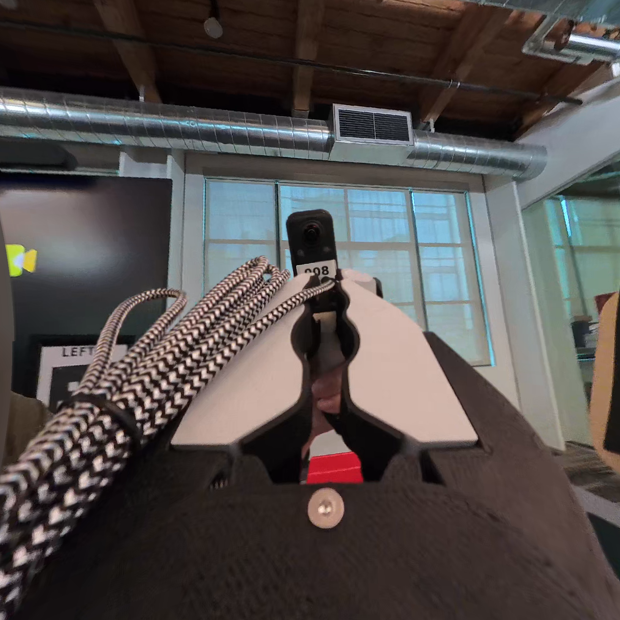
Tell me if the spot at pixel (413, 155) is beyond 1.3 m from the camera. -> Yes.
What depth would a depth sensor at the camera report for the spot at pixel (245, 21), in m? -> 2.22 m.
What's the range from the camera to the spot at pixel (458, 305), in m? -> 3.30 m.
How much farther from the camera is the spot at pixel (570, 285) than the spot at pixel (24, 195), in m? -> 2.14 m.
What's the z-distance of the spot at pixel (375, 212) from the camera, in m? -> 3.35 m.
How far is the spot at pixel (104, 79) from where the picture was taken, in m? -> 2.64 m.
